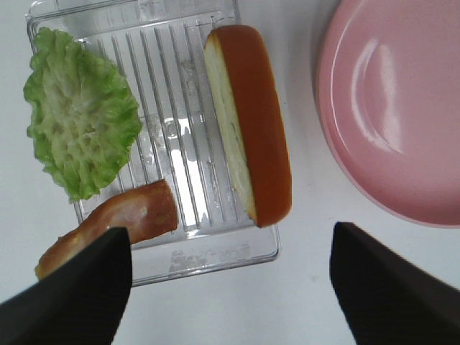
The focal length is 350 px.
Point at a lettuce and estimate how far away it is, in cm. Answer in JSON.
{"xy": [83, 129], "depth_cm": 25.3}
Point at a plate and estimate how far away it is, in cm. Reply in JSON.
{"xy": [389, 80], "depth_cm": 27.5}
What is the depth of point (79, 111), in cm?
25.4
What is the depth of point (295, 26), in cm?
27.2
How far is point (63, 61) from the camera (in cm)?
24.2
